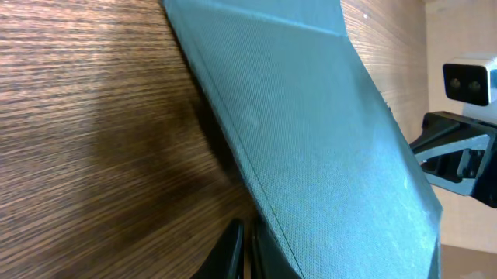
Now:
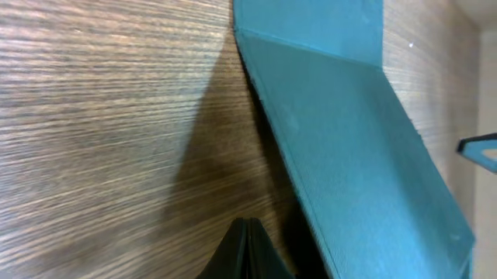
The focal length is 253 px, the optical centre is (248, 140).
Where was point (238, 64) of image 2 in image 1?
[172, 41]
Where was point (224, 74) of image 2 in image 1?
[156, 52]
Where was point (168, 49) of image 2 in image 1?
[71, 23]
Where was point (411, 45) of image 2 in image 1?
[365, 16]
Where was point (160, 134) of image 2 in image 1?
[75, 134]
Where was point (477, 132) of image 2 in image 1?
[429, 98]
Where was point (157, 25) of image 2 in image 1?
out of view
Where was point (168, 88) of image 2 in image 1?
[78, 74]
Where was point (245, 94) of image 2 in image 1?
[187, 76]
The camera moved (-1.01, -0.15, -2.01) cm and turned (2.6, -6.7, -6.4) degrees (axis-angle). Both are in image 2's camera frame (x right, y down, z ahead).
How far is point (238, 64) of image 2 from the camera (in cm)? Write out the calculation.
Match in image 1: (172, 41)
Lens distortion: small
Without the rotation = (172, 41) rotated by (-2.6, 6.7, 6.4) degrees = (215, 50)
Disparity in x = 215 − 238 = -23 px
Pixels from centre = 215 − 248 = -33 px
Depth = (focal length × move right − pixels from centre × move ahead) ÷ disparity = (253 × (-1.01) − (-33) × (-2.01)) ÷ (-23) = (-255.53 − 66.33) ÷ (-23) = -321.86 ÷ (-23) = 14.0 cm
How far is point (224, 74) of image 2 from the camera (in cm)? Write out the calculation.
Match in image 1: (156, 52)
Lens distortion: small
Without the rotation = (156, 52) rotated by (-2.6, 6.7, 6.4) degrees = (198, 60)
Disparity in x = 198 − 224 = -26 px
Pixels from centre = 198 − 248 = -50 px
Depth = (focal length × move right − pixels from centre × move ahead) ÷ disparity = (253 × (-1.01) − (-50) × (-2.01)) ÷ (-26) = (-255.53 − 100.5) ÷ (-26) = -356.03 ÷ (-26) = 13.7 cm
